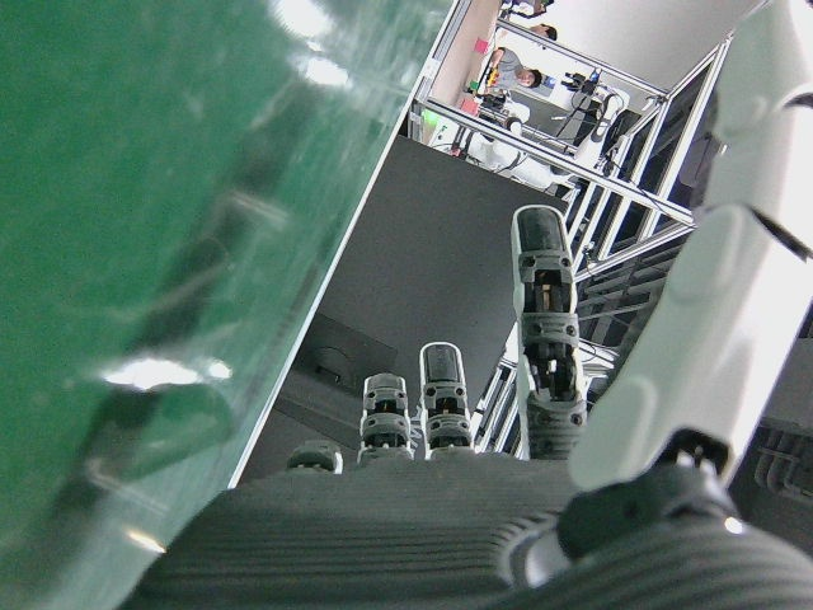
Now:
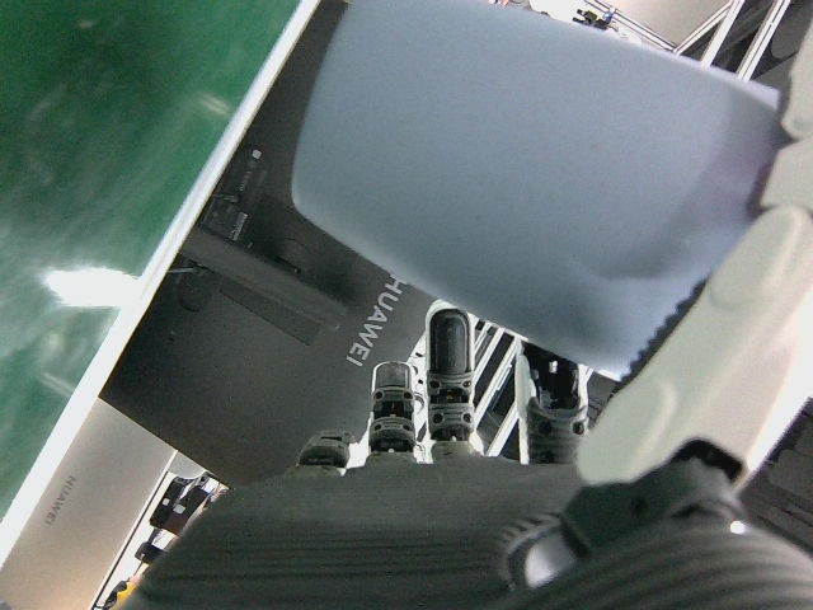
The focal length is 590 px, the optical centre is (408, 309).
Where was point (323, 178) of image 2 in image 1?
hidden
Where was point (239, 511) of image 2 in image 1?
on the gripper
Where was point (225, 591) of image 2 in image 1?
on the gripper
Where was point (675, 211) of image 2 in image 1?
out of view
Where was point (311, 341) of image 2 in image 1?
hidden
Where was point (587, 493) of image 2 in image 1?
on the gripper
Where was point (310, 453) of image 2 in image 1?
on the gripper
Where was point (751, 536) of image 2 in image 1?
on the gripper
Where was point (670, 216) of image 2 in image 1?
out of view
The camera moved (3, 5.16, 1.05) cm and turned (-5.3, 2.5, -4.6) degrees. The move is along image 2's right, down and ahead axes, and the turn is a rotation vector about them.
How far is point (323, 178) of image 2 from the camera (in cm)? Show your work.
Same point in image 1: hidden, so can't triangulate
Estimated depth ~ 12.4 cm
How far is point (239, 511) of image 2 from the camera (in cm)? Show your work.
Same point in image 1: it moves with the camera, so can't triangulate
Estimated depth ~ 8.6 cm
